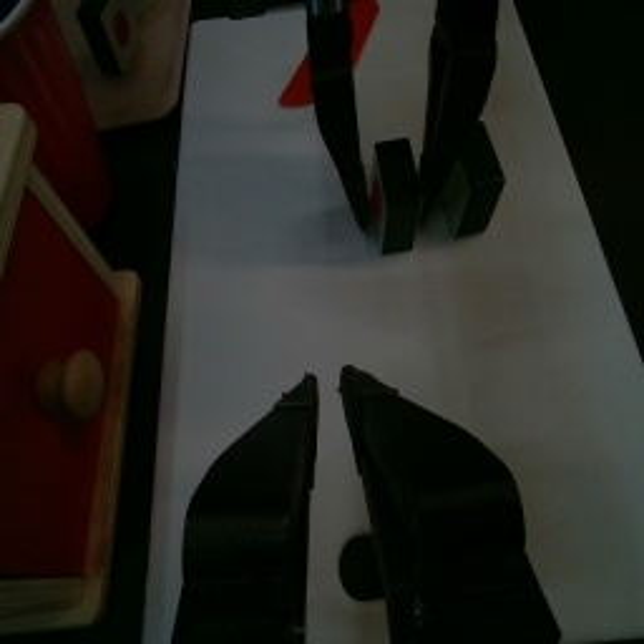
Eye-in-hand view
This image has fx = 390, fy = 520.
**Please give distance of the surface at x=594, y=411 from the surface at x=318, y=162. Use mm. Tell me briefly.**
About 189 mm apart.

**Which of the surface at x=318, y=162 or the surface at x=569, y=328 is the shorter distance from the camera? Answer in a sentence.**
The surface at x=569, y=328 is nearer.

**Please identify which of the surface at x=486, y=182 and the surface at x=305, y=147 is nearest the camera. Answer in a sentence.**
The surface at x=486, y=182 is the nearer one.

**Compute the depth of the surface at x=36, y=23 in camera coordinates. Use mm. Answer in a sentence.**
The surface at x=36, y=23 sits about 177 mm away.

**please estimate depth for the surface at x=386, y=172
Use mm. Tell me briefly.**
Somewhere near 202 mm.

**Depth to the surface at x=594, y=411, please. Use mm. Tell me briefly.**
Maybe 190 mm.

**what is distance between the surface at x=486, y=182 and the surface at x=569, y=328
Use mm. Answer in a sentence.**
I'd say 74 mm.

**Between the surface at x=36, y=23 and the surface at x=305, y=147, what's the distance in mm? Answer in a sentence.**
I get 146 mm.

